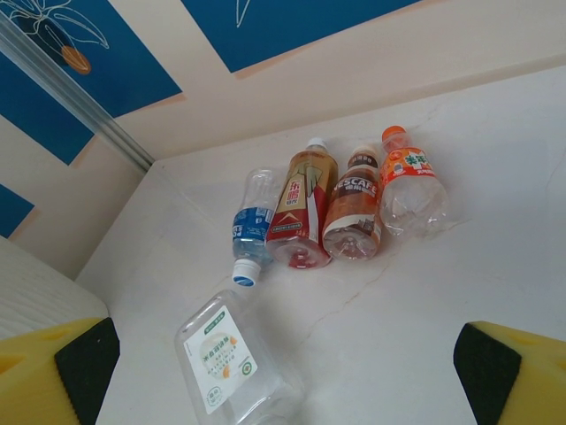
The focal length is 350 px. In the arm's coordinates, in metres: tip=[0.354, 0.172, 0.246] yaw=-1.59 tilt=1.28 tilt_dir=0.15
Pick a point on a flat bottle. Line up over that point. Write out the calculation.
Flat bottle: pixel (225, 367)
Going straight down, the gripper lands: below the image
Gap right in the image ≈ -0.162 m
Gap up in the image ≈ 0.076 m
Image right, in the arm's axes = (cos(yaw), sin(yaw)) = (cos(-1.59), sin(-1.59)) = (-0.019, -1.000)
Image up, in the arm's axes = (-sin(yaw), cos(yaw)) = (1.000, -0.019)
Move = gap right × image right + gap up × image up = -0.162 × (-0.019, -1.000) + 0.076 × (1.000, -0.019) = (0.079, 0.161) m
Goal = tip + move = (0.354, 0.172) + (0.079, 0.161) = (0.433, 0.333) m
Length of the move = √(0.079² + 0.161²) = 0.179 m
Lined up already (within 0.02 m)? 0.179 ≥ 0.02, so no
